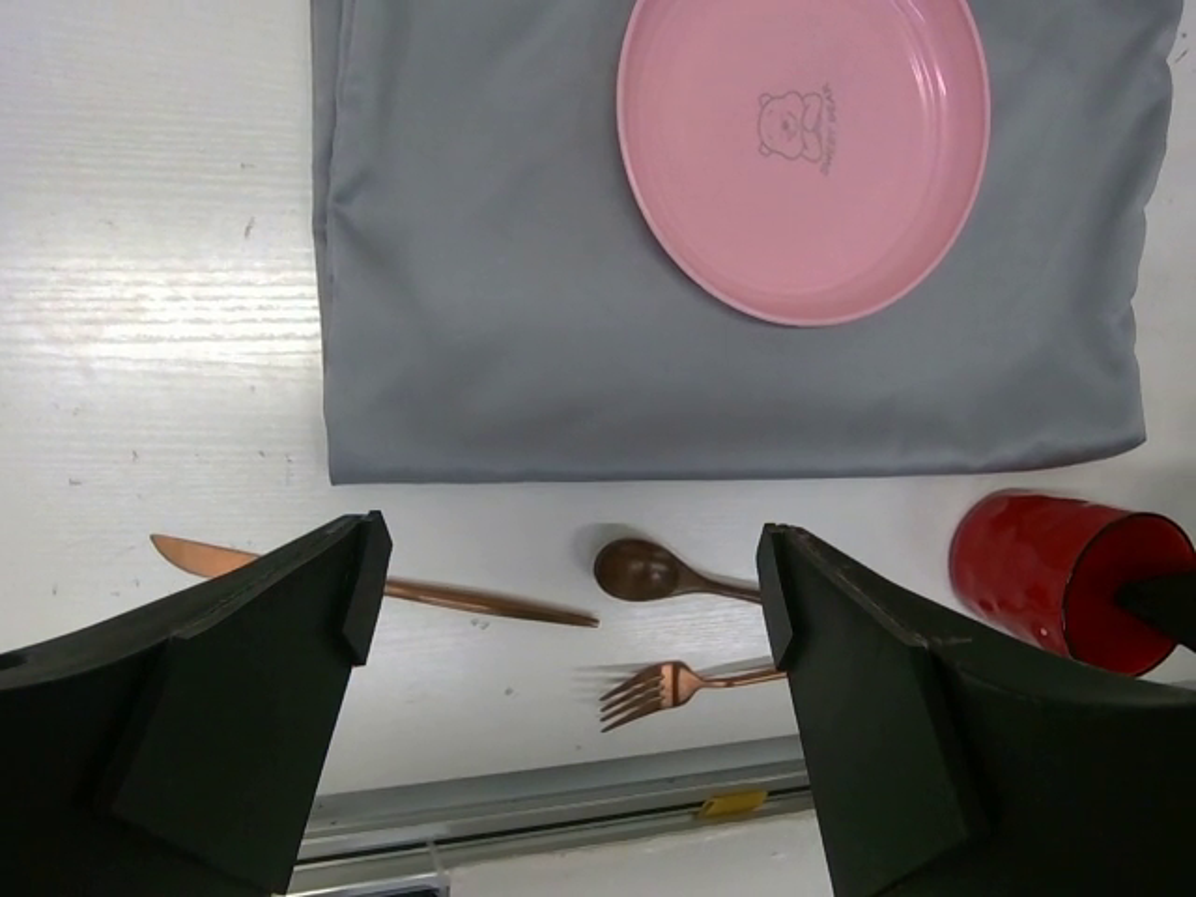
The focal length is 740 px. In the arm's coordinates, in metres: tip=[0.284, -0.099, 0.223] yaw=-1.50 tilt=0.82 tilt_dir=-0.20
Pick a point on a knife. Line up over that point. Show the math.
Knife: at (200, 559)
Spot straight below the gripper: (467, 446)
Gap right in the image: about -0.120 m
Gap up in the image: about -0.051 m
Image right, in the arm's axes = (cos(yaw), sin(yaw)) = (cos(-1.50), sin(-1.50)) = (0.071, -0.997)
Image up, in the arm's axes = (-sin(yaw), cos(yaw)) = (0.997, 0.071)
Move = gap right * image right + gap up * image up = -0.120 * (0.071, -0.997) + (-0.051) * (0.997, 0.071) = (-0.059, 0.116) m
Goal = tip + move = (0.284, -0.099) + (-0.059, 0.116) = (0.225, 0.017) m
Distance to move = sqrt((-0.059)^2 + 0.116^2) = 0.130 m
Lined up already (within 0.02 m)? 0.130 >= 0.02, so no
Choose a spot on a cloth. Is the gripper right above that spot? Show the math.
Cloth: at (516, 335)
Spot straight below the gripper: (467, 446)
Gap right in the image: about 0.024 m
Gap up in the image: about 0.052 m
Image right, in the arm's axes = (cos(yaw), sin(yaw)) = (cos(-1.50), sin(-1.50)) = (0.071, -0.997)
Image up, in the arm's axes = (-sin(yaw), cos(yaw)) = (0.997, 0.071)
Move = gap right * image right + gap up * image up = 0.024 * (0.071, -0.997) + 0.052 * (0.997, 0.071) = (0.054, -0.020) m
Goal = tip + move = (0.284, -0.099) + (0.054, -0.020) = (0.338, -0.119) m
Distance to move = sqrt(0.054^2 + (-0.020)^2) = 0.058 m
Lined up (within 0.02 m)? 0.058 >= 0.02, so no
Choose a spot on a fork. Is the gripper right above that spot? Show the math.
Fork: at (662, 686)
Spot straight below the gripper: (467, 446)
Gap right in the image: about 0.104 m
Gap up in the image: about -0.135 m
Image right, in the arm's axes = (cos(yaw), sin(yaw)) = (cos(-1.50), sin(-1.50)) = (0.071, -0.997)
Image up, in the arm's axes = (-sin(yaw), cos(yaw)) = (0.997, 0.071)
Move = gap right * image right + gap up * image up = 0.104 * (0.071, -0.997) + (-0.135) * (0.997, 0.071) = (-0.127, -0.113) m
Goal = tip + move = (0.284, -0.099) + (-0.127, -0.113) = (0.157, -0.212) m
Distance to move = sqrt((-0.127)^2 + (-0.113)^2) = 0.170 m
Lined up (within 0.02 m)? 0.170 >= 0.02, so no
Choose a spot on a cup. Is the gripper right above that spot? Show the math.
Cup: at (1039, 561)
Spot straight below the gripper: (467, 446)
Gap right in the image: about 0.288 m
Gap up in the image: about -0.062 m
Image right, in the arm's axes = (cos(yaw), sin(yaw)) = (cos(-1.50), sin(-1.50)) = (0.071, -0.997)
Image up, in the arm's axes = (-sin(yaw), cos(yaw)) = (0.997, 0.071)
Move = gap right * image right + gap up * image up = 0.288 * (0.071, -0.997) + (-0.062) * (0.997, 0.071) = (-0.041, -0.292) m
Goal = tip + move = (0.284, -0.099) + (-0.041, -0.292) = (0.243, -0.391) m
Distance to move = sqrt((-0.041)^2 + (-0.292)^2) = 0.295 m
Lined up (within 0.02 m)? 0.295 >= 0.02, so no
